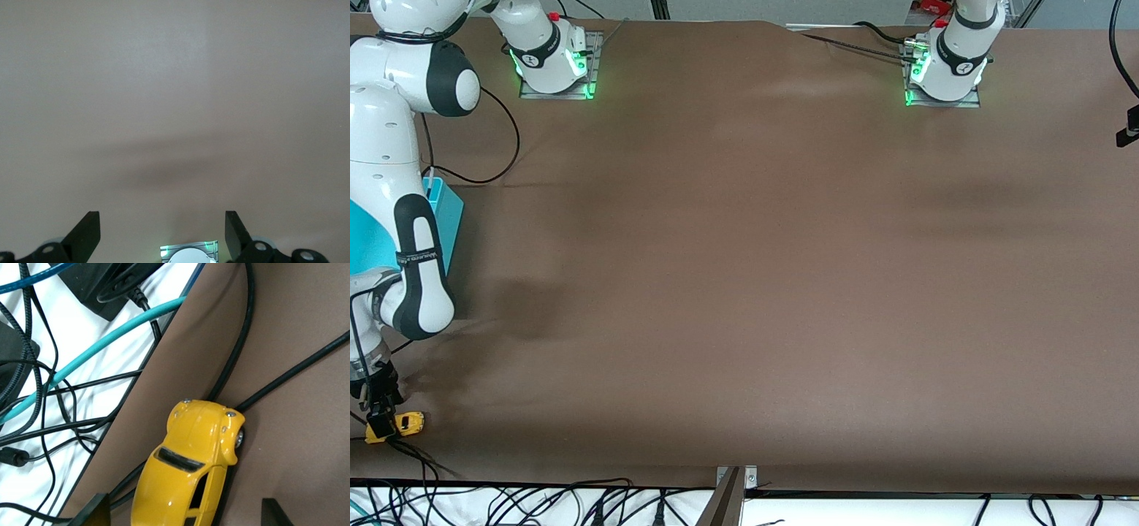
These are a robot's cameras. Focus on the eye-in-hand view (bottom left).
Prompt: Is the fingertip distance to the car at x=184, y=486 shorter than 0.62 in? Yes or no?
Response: no

